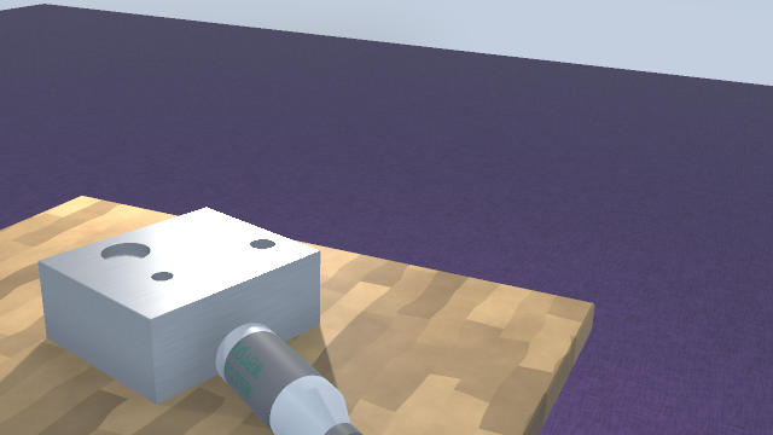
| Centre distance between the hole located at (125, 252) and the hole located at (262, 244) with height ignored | 11 centimeters |
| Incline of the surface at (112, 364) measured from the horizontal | 90° |
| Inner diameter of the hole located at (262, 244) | 2 centimeters |
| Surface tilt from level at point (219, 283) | 1° |
